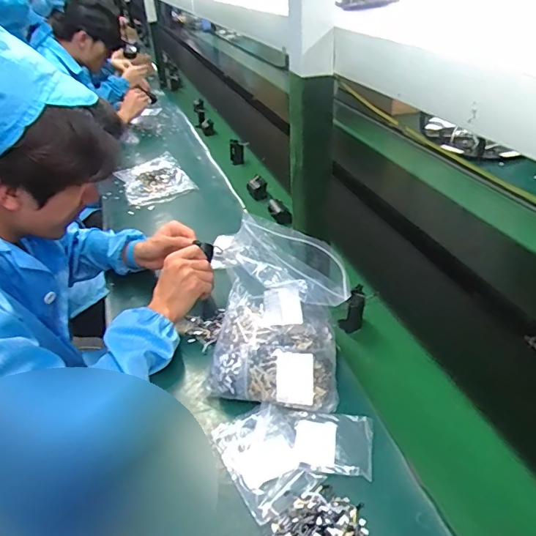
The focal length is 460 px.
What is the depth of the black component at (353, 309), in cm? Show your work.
Endpoints: (362, 285), (342, 330)
True span ≈ 8.4 cm
Span in pixels = √((362 − 342)² + (330 − 285)²) = 49 px
Distance from the camera = focal length × true span / span in pixels = 460 × 8.4 / 49 = 78.9 cm
